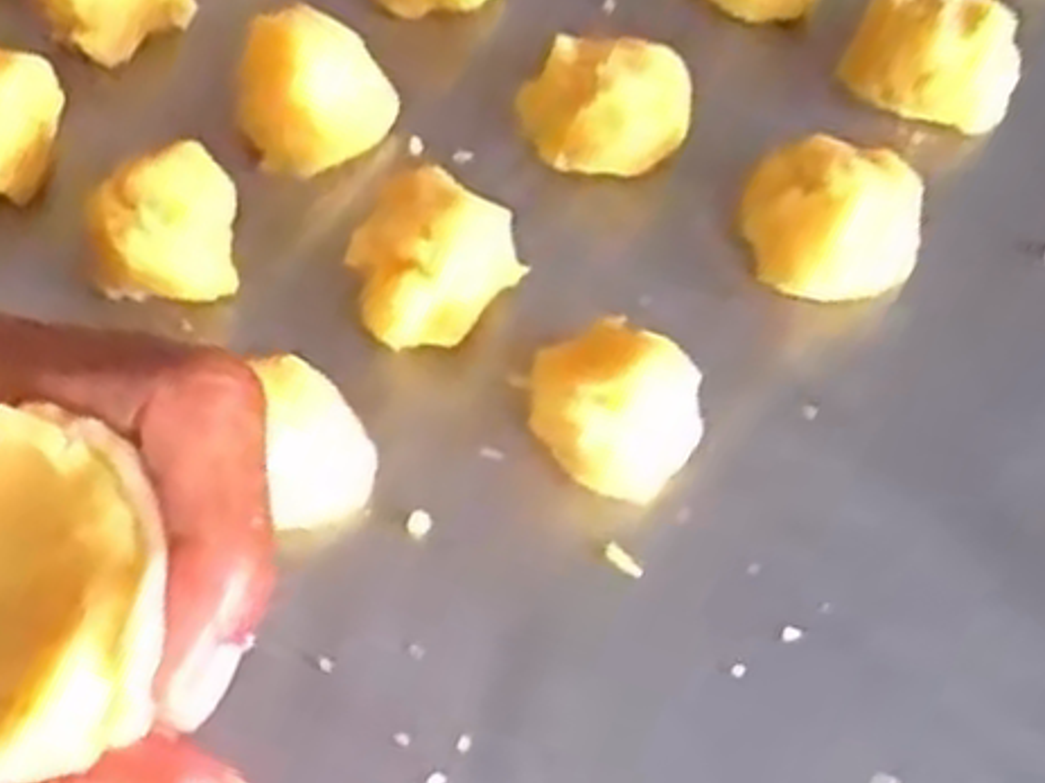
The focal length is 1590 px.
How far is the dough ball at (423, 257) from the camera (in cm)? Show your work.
Opposite edges: (476, 194), (379, 344)
Real size ≈ 3.6 cm
Size in the image = sqrt((476 - 379)^2 + (344 - 194)^2) = 179 px
Depth = focal length * real size / size in the image = 1590 * 3.6 / 179 = 32.0 cm
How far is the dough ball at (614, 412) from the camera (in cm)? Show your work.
Opposite edges: (616, 318), (617, 502)
Real size ≈ 3.6 cm
Size in the image = sqrt((617 - 616)^2 + (502 - 318)^2) = 184 px
Depth = focal length * real size / size in the image = 1590 * 3.6 / 184 = 31.1 cm
